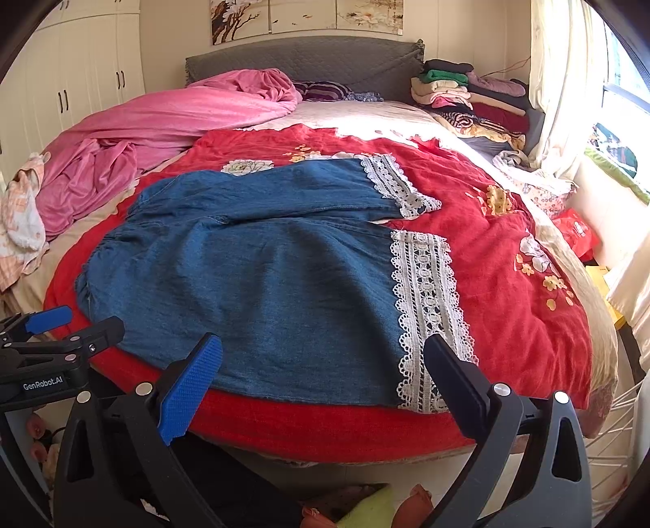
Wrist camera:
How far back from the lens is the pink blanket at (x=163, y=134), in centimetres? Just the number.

59.8

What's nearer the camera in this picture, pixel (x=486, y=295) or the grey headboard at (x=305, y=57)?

pixel (x=486, y=295)

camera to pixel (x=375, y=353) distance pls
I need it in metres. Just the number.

0.189

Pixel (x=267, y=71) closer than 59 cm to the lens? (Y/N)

N

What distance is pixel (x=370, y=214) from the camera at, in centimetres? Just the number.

32.4

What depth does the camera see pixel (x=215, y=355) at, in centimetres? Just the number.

10.1

